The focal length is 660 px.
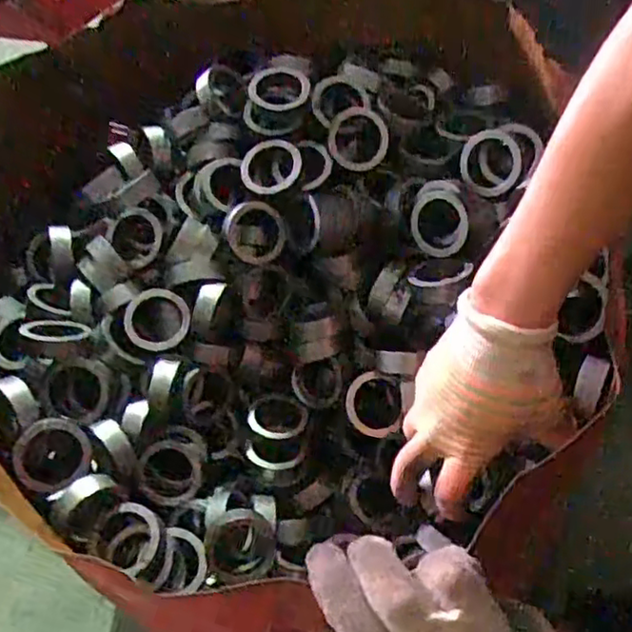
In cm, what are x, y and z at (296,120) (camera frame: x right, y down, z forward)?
(-1.7, -16.9, 57.4)

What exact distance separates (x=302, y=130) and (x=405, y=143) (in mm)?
91

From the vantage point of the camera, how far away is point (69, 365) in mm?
517

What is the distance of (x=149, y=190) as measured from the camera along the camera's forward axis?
0.58 m

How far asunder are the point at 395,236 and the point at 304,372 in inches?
5.52

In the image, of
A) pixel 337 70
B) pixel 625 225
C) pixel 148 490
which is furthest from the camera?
pixel 337 70

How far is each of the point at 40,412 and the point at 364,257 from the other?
0.925 ft

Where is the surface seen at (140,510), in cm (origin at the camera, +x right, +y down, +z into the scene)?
(-12.9, 14.3, 48.6)

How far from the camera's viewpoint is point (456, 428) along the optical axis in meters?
0.42

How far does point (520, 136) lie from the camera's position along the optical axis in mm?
538

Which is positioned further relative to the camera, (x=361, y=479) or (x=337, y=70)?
(x=337, y=70)

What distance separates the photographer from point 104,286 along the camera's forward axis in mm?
556

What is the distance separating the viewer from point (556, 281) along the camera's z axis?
0.39 meters

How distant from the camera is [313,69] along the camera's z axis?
59.1 cm

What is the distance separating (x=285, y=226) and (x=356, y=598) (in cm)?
34.2

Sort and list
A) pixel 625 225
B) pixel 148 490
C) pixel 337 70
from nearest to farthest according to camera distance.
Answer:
pixel 625 225, pixel 148 490, pixel 337 70

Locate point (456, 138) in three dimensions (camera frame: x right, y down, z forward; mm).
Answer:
(121, -152, 565)

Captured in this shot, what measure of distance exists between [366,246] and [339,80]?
0.15 meters

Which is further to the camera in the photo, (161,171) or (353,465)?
(161,171)

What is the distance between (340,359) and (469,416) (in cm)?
16.1

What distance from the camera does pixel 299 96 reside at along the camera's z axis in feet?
1.93

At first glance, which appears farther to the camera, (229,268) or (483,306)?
(229,268)

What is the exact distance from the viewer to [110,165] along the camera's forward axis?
1.982 feet
